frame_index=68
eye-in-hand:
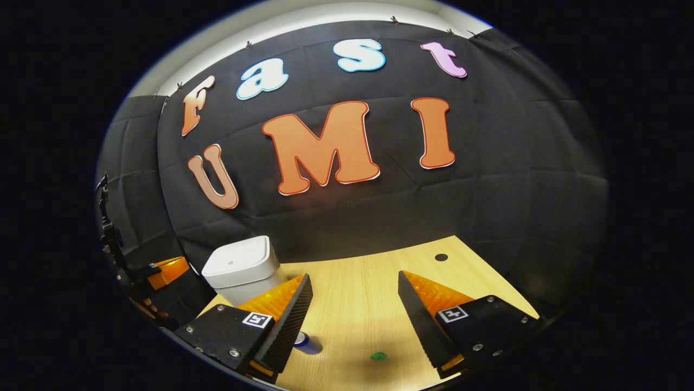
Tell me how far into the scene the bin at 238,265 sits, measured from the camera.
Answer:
About 11.0 inches
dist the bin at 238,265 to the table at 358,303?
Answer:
About 12.4 inches
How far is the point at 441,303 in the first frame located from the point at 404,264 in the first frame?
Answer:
About 18.9 inches
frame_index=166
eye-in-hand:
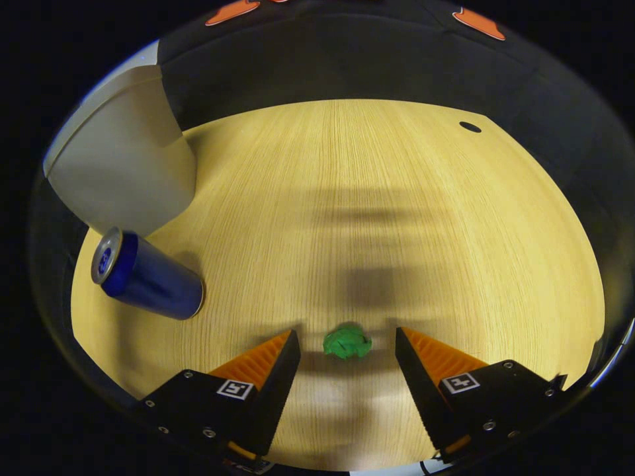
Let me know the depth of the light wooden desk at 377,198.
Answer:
About 7.7 inches
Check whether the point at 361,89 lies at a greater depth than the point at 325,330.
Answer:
Yes
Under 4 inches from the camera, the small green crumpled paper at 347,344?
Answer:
No
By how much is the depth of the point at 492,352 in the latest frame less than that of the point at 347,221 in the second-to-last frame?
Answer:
17.3 inches
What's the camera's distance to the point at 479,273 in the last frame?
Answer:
About 5.7 inches
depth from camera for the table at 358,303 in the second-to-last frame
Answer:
About 15.2 inches
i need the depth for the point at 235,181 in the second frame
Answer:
About 9.4 inches
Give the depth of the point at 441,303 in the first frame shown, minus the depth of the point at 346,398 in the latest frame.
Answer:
-1.4 inches
